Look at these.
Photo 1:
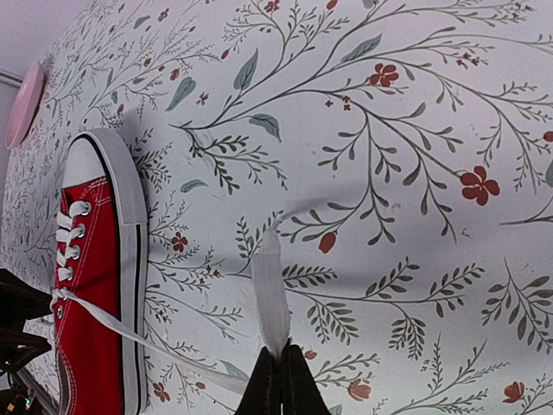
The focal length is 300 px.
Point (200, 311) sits 18 centimetres from the camera.
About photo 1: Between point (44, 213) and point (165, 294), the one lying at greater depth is point (44, 213).
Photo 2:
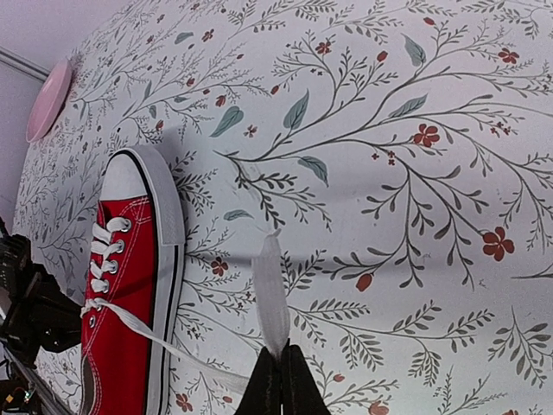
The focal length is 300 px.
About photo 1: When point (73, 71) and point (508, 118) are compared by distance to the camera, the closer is point (508, 118).
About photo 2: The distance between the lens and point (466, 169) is 14 centimetres.
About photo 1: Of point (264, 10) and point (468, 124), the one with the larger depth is point (264, 10).
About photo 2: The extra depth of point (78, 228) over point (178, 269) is 11 centimetres.
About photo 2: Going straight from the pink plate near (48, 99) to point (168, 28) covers 43 centimetres.
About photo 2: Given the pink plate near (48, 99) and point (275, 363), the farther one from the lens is the pink plate near (48, 99).
